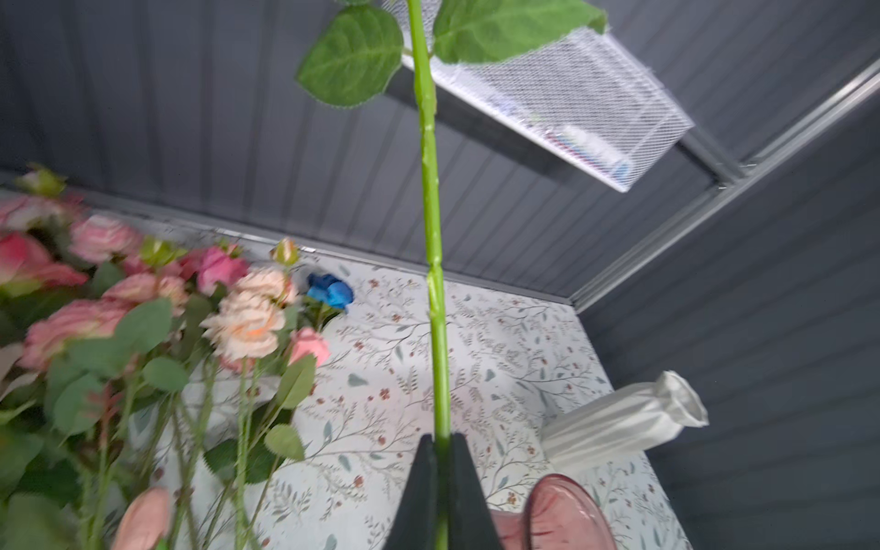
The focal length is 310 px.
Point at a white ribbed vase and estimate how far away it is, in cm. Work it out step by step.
Pixel: (624, 421)
Edges: (545, 456), (696, 393)
Size in the image = √((696 − 545)² + (456 − 393)²) = 164 px
True size ≈ 25.0 cm
Distance from the camera = focal length × true size / size in the image = 310 × 25.0 / 164 = 47.3 cm
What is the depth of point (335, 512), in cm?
35.2
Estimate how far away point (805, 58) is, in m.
0.49
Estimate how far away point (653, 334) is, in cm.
76.5
